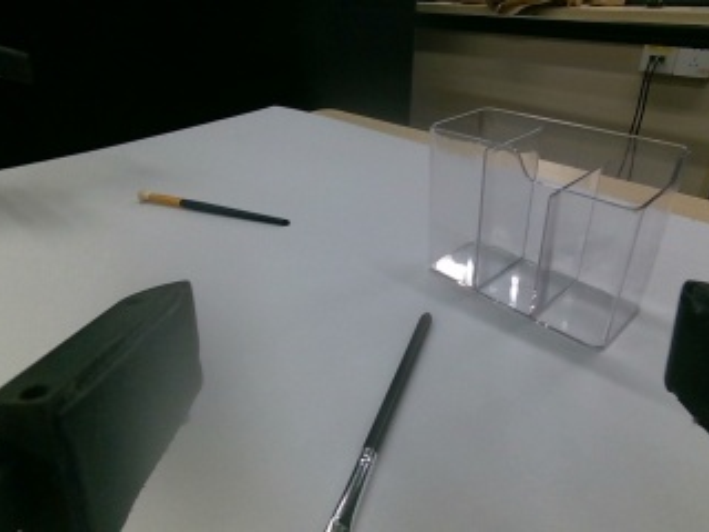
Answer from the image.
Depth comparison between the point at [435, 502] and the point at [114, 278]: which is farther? That's the point at [114, 278].
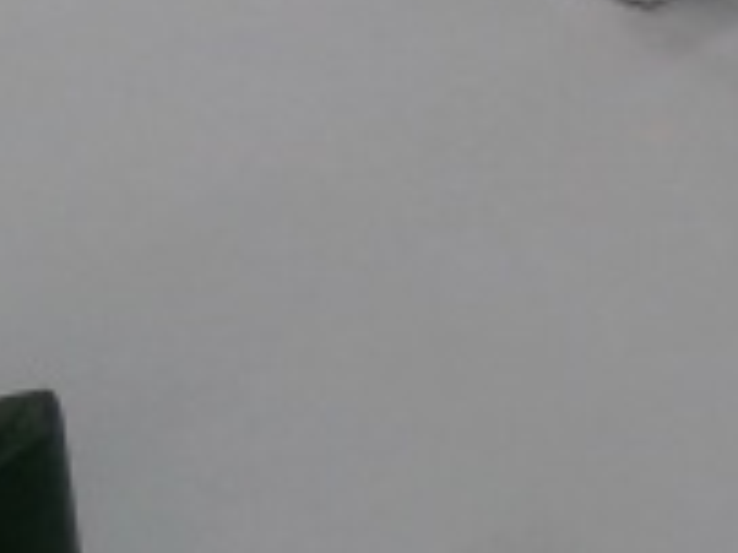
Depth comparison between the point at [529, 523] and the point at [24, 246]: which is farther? That's the point at [24, 246].
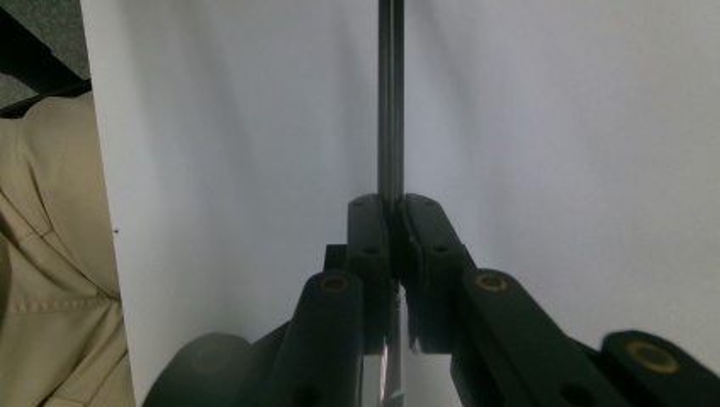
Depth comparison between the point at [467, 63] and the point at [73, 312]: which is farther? That's the point at [73, 312].
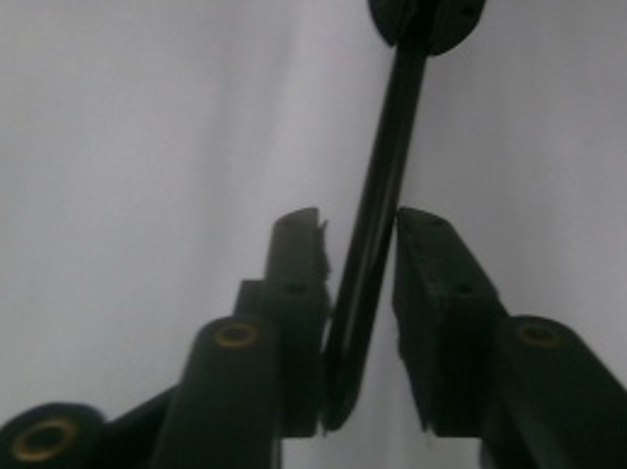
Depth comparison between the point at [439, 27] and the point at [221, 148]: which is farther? That's the point at [221, 148].
